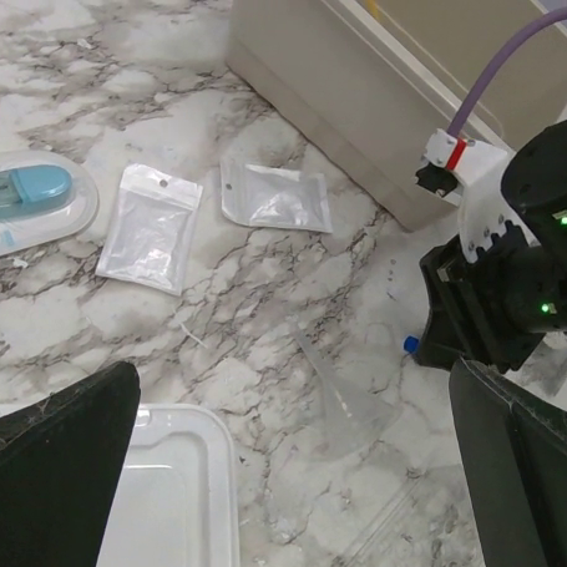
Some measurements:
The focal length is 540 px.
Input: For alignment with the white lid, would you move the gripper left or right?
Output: Left
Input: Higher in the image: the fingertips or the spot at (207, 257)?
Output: The spot at (207, 257)
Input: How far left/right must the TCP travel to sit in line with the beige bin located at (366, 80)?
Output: Right: 4.3 centimetres
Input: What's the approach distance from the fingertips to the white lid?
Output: Around 0.8 centimetres
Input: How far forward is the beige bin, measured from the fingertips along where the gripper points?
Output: Around 30.9 centimetres
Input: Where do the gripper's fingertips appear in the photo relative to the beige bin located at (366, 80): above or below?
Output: Below
